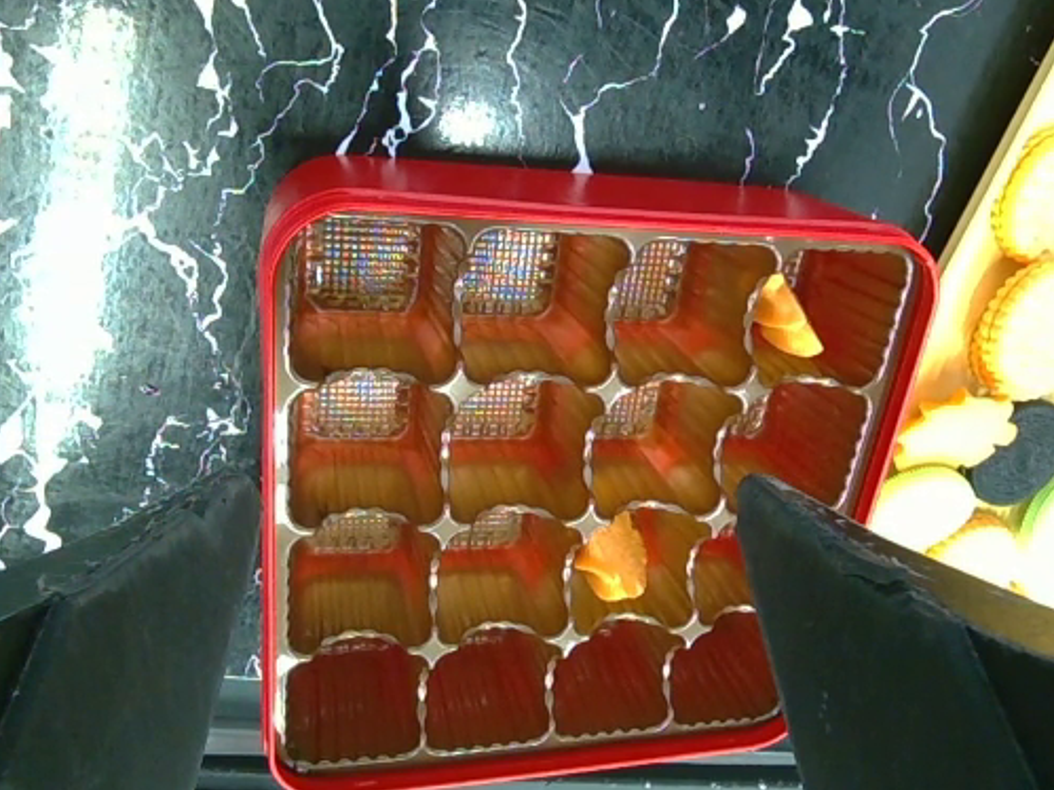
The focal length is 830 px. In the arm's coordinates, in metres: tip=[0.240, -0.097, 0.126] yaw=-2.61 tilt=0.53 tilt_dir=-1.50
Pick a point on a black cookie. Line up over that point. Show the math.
Black cookie: pixel (1023, 465)
Spot straight below the gripper: (419, 316)
Error right in the picture: about 0.237 m
Error up in the picture: about -0.079 m
Picture right, in the arm's axes = (cos(yaw), sin(yaw)) = (cos(-2.61), sin(-2.61)) = (-0.862, -0.507)
Picture up, in the arm's axes = (-sin(yaw), cos(yaw)) = (0.507, -0.862)
Move = error right * picture right + error up * picture up = 0.237 * (-0.862, -0.507) + (-0.079) * (0.507, -0.862) = (-0.244, -0.052) m
New position = tip + move = (0.240, -0.097) + (-0.244, -0.052) = (-0.004, -0.149) m
Length of the move = sqrt((-0.244)^2 + (-0.052)^2) = 0.249 m
Already lined up (within 0.02 m)? 0.249 >= 0.02, so no
